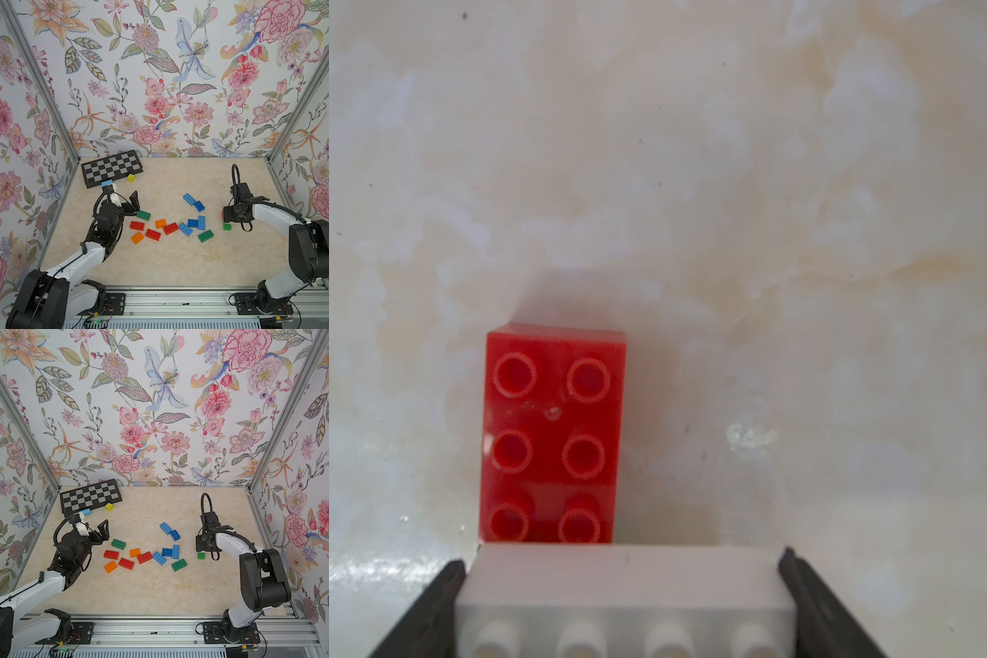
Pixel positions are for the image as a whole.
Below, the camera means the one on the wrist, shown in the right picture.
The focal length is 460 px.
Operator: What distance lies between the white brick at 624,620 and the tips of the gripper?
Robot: 0.9 inches.
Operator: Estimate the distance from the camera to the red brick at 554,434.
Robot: 4.0 inches.
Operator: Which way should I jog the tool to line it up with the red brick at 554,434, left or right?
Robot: Left.
